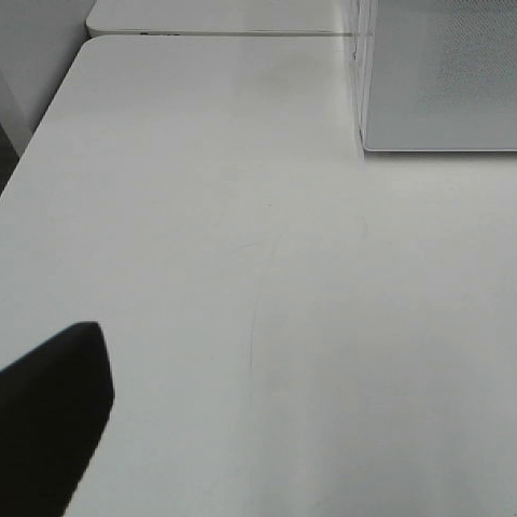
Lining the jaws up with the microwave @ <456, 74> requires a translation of 5 inches right and 1 inch up.
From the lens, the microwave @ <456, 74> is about 19 inches away.
